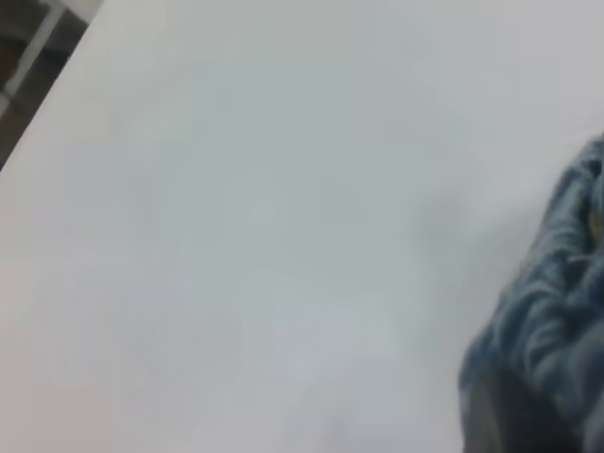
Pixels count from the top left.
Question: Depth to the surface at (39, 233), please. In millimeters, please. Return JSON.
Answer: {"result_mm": 553}

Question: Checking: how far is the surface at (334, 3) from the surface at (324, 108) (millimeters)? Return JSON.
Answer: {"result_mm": 74}

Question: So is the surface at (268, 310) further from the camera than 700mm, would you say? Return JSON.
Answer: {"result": false}

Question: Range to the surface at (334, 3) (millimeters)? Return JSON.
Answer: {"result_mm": 453}

